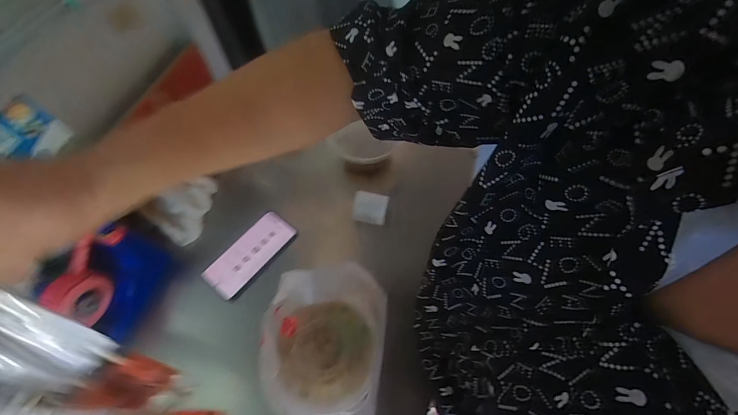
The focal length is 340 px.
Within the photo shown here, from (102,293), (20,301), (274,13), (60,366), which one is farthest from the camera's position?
(274,13)

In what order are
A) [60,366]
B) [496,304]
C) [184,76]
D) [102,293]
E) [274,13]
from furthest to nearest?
[274,13] > [184,76] > [102,293] > [496,304] > [60,366]

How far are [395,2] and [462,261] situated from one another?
1.35m

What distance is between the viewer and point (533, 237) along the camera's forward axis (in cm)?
24.1

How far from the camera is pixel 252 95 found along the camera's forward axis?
0.22m

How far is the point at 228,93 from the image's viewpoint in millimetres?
213

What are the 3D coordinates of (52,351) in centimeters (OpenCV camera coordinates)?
(-19.2, 8.8, 20.5)

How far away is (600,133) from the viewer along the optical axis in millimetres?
180

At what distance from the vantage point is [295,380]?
1.278 ft

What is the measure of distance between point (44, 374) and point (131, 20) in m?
0.57

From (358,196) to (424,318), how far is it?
0.28 metres

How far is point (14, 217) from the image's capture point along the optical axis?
0.506ft

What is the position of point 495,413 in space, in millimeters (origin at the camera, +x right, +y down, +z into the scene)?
(99, 161, 264)

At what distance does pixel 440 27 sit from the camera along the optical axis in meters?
0.23

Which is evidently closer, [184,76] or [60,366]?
[60,366]

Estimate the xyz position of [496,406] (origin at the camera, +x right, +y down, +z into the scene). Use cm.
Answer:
(9.9, 15.5, 26.3)

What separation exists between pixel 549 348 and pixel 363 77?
24.3 centimetres

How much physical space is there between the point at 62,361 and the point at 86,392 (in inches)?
1.27

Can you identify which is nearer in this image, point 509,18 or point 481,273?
point 509,18

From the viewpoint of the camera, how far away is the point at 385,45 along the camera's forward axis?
246mm

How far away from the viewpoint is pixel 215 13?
2.247ft

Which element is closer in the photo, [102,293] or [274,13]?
[102,293]

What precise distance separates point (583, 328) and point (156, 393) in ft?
1.03
